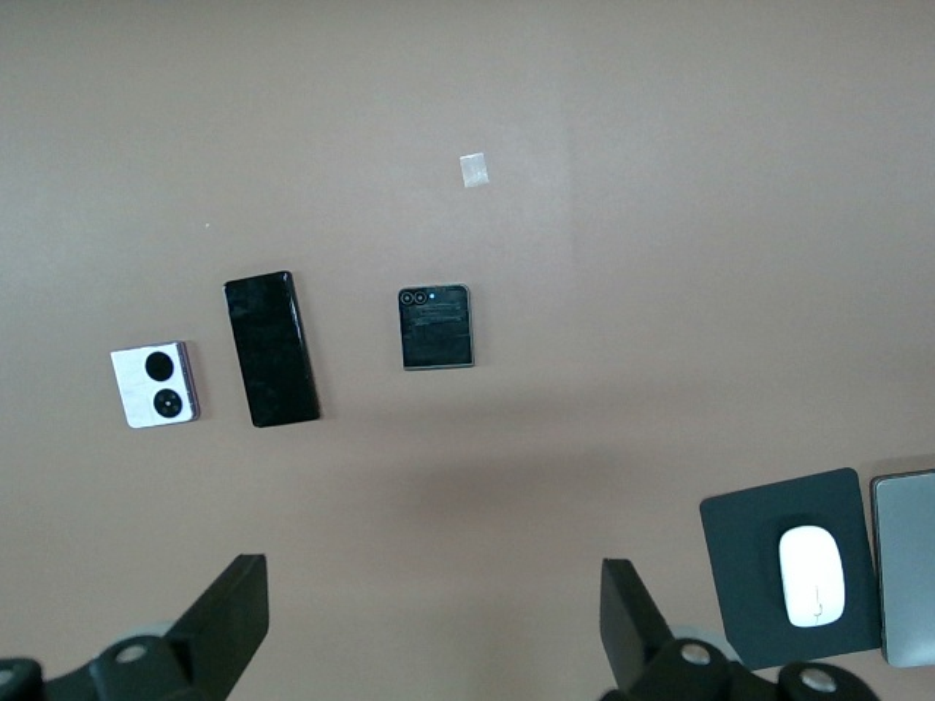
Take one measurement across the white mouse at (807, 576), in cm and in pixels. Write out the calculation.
Physical span ≈ 6.2 cm
Endpoints: (781, 580), (843, 571)
Span in pixels = √((843 − 781)² + (580 − 571)²) = 63 px
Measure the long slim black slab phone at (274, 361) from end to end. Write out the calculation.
Physical span ≈ 15.6 cm
Endpoints: (256, 277), (288, 424)
Span in pixels = √((288 − 256)² + (424 − 277)²) = 150 px
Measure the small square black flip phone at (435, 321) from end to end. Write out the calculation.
Physical span ≈ 8.3 cm
Endpoints: (433, 287), (438, 368)
Span in pixels = √((438 − 433)² + (368 − 287)²) = 81 px
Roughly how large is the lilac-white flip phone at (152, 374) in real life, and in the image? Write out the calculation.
Physical span ≈ 8.3 cm
Endpoints: (147, 346), (162, 423)
Span in pixels = √((162 − 147)² + (423 − 346)²) = 78 px
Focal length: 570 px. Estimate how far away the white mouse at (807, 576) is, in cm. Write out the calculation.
Depth = focal length × physical span ÷ span in pixels = 570 × 6.2 ÷ 63 = 56.1 cm
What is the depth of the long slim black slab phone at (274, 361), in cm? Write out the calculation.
Depth = focal length × physical span ÷ span in pixels = 570 × 15.6 ÷ 150 = 59.3 cm
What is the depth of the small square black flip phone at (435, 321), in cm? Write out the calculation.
Depth = focal length × physical span ÷ span in pixels = 570 × 8.3 ÷ 81 = 58.4 cm
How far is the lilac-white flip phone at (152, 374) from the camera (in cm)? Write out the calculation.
Depth = focal length × physical span ÷ span in pixels = 570 × 8.3 ÷ 78 = 60.7 cm
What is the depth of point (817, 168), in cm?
53.5
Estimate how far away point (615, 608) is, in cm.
13.2
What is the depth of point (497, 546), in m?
0.612
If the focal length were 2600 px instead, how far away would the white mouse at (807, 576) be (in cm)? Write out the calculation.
Depth = focal length × physical span ÷ span in pixels = 2600 × 6.2 ÷ 63 = 255.9 cm
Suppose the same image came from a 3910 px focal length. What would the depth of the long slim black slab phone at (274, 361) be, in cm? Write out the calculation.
Depth = focal length × physical span ÷ span in pixels = 3910 × 15.6 ÷ 150 = 406.6 cm
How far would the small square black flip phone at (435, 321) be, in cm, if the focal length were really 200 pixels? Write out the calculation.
Depth = focal length × physical span ÷ span in pixels = 200 × 8.3 ÷ 81 = 20.5 cm
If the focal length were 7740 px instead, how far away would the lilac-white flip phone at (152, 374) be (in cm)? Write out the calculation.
Depth = focal length × physical span ÷ span in pixels = 7740 × 8.3 ÷ 78 = 823.6 cm
